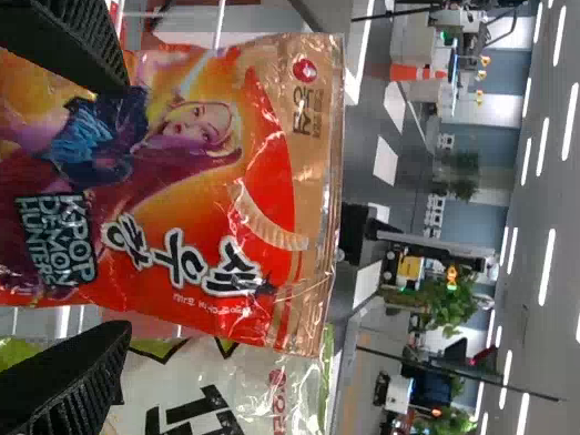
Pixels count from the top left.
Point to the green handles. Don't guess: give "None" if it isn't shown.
None
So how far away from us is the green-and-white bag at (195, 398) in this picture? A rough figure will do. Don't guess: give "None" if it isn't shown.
23 cm.
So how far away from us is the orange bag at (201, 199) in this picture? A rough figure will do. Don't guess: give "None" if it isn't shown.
21 cm.
